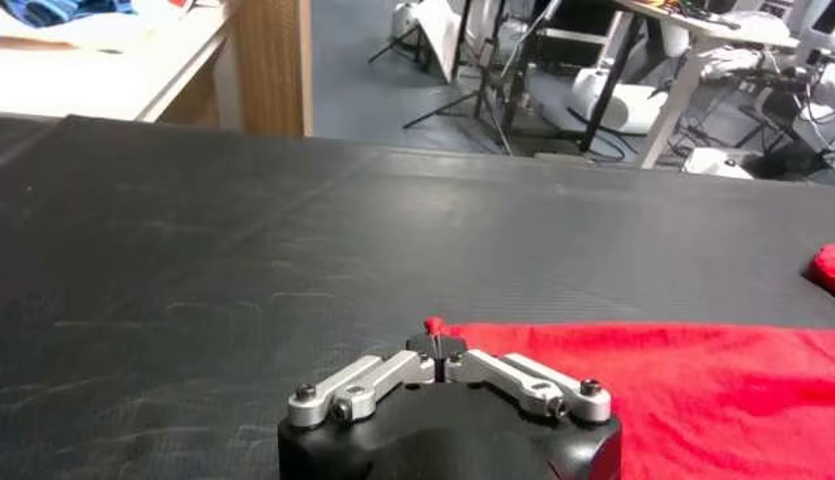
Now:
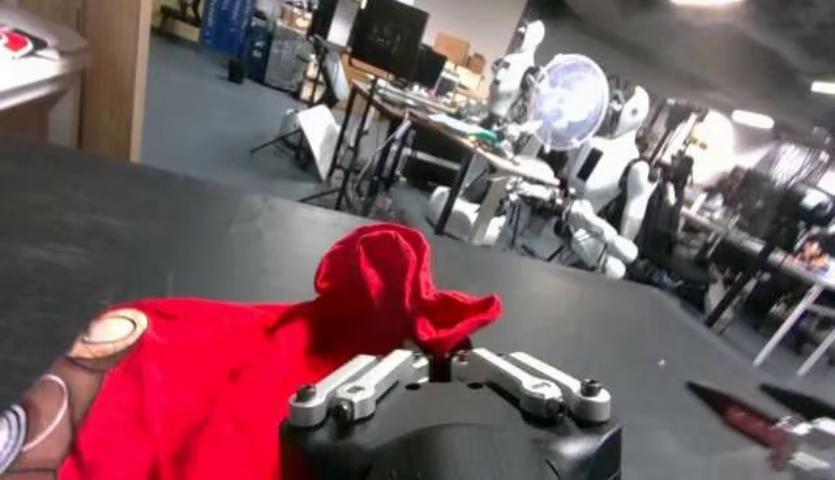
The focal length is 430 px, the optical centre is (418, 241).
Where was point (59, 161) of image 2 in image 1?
[300, 165]
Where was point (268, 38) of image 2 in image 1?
out of view
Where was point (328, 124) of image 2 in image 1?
[446, 14]
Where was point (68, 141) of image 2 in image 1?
[235, 95]
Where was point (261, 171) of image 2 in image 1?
[385, 82]
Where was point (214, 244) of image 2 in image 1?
[554, 279]
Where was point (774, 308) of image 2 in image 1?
out of view
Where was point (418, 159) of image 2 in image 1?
[548, 37]
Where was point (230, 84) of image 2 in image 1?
out of view
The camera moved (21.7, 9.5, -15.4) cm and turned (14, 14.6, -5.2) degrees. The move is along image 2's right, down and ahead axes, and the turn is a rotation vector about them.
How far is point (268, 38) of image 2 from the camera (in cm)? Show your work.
Match in image 1: out of view, so can't triangulate
Depth by eye ≈ 605.2 cm
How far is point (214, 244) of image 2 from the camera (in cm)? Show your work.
Match in image 1: (554, 279)
Lens distortion: small
Corrected for the turn = (554, 279) rotated by (-14, -14.6, 5.2) degrees = (435, 393)
Disparity in x = 435 - 214 = 221 px
Pixels from centre = 435 - 418 = 17 px
Depth = (focal length · move right - pixels from centre · move ahead) / disparity = (430 · 21.7 - 17 · (-15.4)) / 221 = (9331 - (-261.8)) / 221 = 9592.8 / 221 = 43.4 cm
